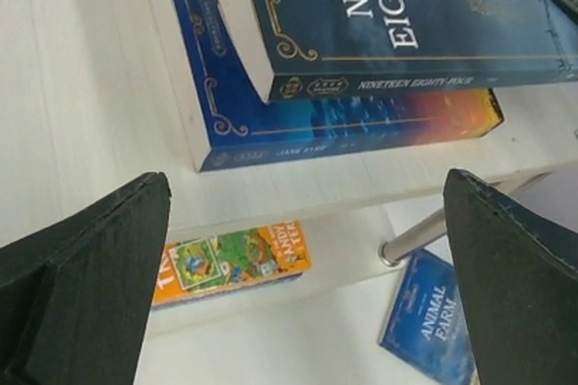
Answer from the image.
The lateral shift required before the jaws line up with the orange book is 0.03 m left.
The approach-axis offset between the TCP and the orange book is 0.16 m.
